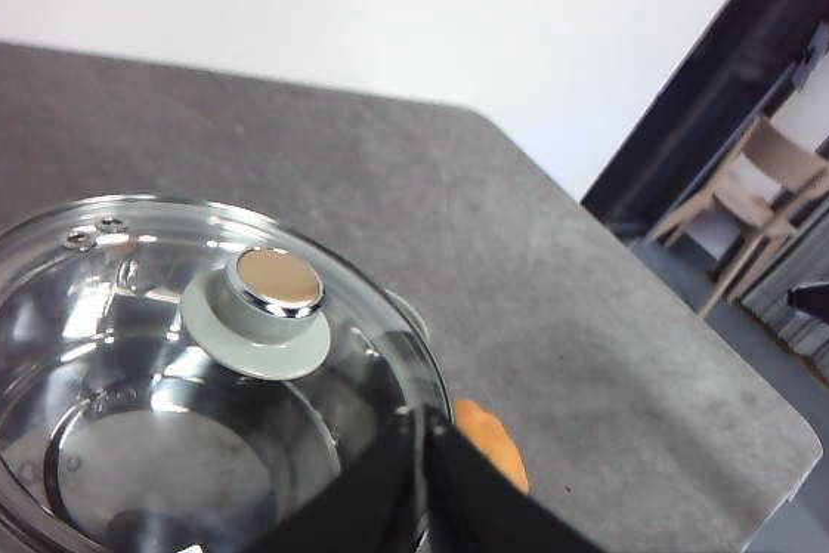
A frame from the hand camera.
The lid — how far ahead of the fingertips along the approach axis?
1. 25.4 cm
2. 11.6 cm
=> 1.
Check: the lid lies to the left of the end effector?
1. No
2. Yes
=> 2.
